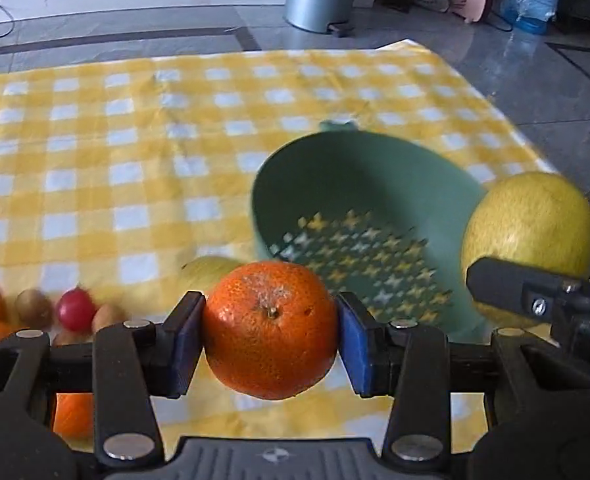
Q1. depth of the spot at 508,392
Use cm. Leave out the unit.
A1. 8

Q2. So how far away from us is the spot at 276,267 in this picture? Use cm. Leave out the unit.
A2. 14

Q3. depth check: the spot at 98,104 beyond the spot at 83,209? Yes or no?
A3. yes

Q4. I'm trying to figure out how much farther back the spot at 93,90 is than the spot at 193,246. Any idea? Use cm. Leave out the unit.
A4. 12

